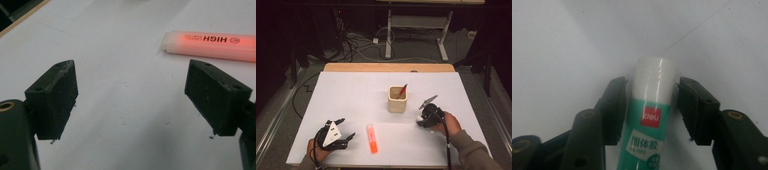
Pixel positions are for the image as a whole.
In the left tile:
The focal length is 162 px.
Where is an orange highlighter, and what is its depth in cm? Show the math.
Pixel: (222, 47)
Edges: (221, 58), (222, 33)
Size in the image = sqrt((222 - 221)^2 + (58 - 33)^2) = 25 px
Real size: about 2.3 cm
Distance = focal length * real size / size in the image = 162 * 2.3 / 25 = 14.9 cm
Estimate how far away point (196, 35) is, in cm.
15.5
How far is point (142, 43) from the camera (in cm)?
19.4
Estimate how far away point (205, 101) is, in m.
0.089
